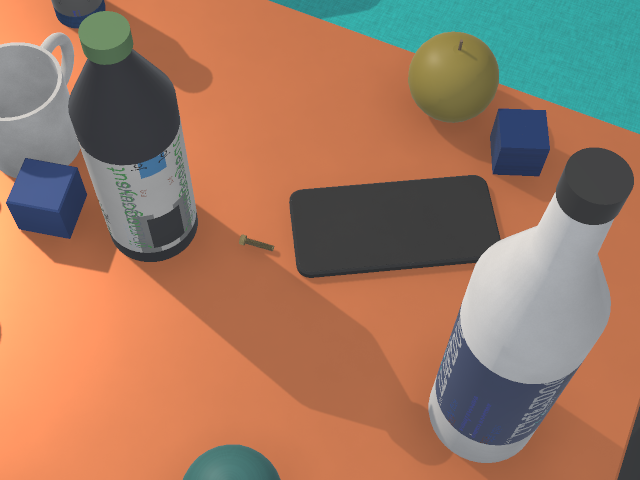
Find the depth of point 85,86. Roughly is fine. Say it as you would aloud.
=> fifty-eight centimetres
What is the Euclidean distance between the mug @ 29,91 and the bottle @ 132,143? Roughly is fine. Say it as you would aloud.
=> twenty-three centimetres
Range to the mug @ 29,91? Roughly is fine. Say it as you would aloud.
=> seventy-eight centimetres
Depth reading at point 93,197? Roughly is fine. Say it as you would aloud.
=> seventy-five centimetres
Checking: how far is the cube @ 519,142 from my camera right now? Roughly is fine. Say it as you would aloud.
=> seventy-four centimetres
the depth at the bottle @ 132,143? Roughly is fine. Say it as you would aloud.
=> fifty-nine centimetres
